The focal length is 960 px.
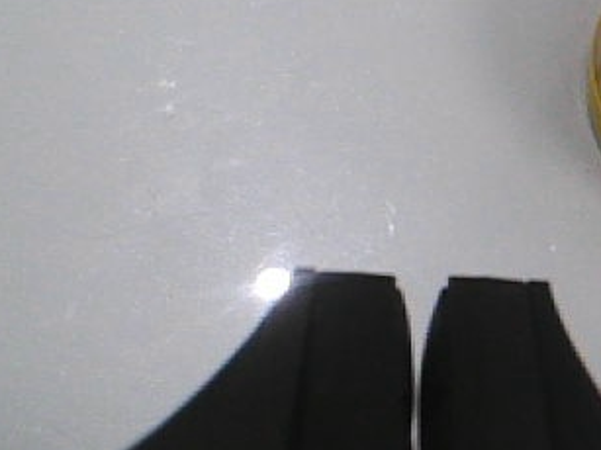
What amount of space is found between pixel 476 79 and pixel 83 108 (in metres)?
0.189

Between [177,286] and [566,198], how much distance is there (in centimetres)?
17.4

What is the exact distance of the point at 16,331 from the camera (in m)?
0.398

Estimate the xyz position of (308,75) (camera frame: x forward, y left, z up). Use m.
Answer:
(0.472, -0.003, 0.074)

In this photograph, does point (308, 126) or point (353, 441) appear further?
point (308, 126)

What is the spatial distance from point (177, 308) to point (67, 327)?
42 mm

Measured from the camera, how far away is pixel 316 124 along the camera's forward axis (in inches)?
17.85

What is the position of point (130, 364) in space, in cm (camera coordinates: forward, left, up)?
(38.7, 6.4, -5.3)

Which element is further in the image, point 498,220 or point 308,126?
point 308,126

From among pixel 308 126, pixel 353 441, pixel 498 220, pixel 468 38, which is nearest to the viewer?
pixel 353 441

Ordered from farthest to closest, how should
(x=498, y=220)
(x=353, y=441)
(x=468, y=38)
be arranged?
(x=468, y=38), (x=498, y=220), (x=353, y=441)

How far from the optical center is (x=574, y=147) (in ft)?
1.442

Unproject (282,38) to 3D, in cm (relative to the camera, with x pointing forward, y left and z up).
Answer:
(48.8, 0.9, 9.5)

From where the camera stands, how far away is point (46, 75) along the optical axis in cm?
47.7

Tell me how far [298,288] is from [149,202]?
0.324 metres

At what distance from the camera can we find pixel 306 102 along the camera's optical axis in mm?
462

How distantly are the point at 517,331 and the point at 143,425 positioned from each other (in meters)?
0.287

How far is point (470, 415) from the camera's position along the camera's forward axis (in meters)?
0.089

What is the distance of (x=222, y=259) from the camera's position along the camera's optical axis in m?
0.413

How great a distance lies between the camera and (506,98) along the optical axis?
18.07 inches

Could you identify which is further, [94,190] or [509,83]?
[509,83]

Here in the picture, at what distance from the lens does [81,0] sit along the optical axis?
50.8 cm

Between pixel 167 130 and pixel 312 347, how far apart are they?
0.364m
